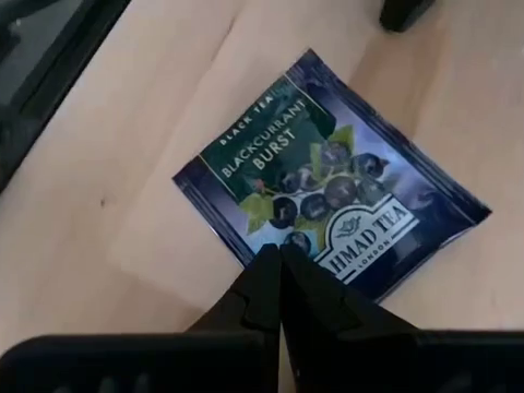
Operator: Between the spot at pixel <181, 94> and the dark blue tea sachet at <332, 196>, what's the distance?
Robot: approx. 6.8 centimeters
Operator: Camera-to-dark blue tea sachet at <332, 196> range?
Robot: approx. 11.2 centimeters
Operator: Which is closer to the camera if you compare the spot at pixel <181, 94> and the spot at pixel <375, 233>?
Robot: the spot at pixel <375, 233>
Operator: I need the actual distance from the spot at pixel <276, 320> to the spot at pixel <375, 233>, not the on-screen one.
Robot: approx. 5.6 centimeters
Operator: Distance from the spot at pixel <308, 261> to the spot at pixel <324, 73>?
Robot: approx. 7.4 centimeters
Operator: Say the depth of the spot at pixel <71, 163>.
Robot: approx. 12.5 centimeters
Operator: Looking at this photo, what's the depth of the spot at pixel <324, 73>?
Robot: approx. 13.0 centimeters
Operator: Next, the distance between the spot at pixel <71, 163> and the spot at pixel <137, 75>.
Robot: approx. 4.2 centimeters
